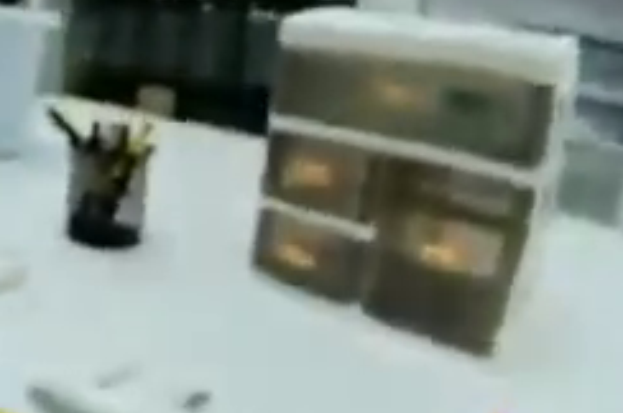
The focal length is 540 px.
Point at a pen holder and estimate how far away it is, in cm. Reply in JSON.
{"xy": [105, 182], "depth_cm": 49.3}
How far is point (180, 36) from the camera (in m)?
5.534
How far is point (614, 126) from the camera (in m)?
4.107
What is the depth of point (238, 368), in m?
0.329
